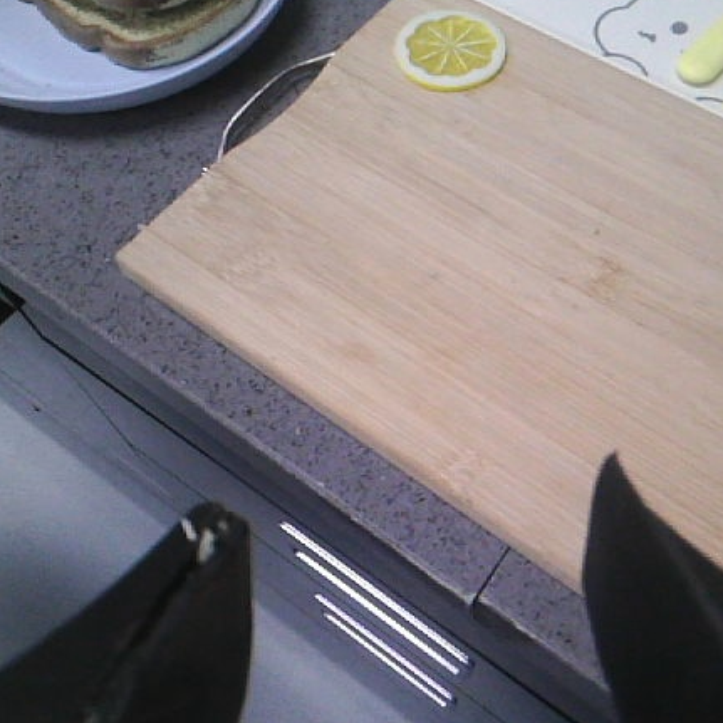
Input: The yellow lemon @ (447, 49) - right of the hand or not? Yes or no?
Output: Yes.
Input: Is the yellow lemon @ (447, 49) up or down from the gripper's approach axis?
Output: The gripper should go up.
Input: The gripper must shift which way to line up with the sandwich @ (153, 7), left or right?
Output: Pretty sure it's left.
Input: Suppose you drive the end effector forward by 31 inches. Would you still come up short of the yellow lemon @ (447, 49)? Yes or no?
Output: No.
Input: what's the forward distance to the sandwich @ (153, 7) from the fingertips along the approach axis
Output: About 0.361 metres along the axis.
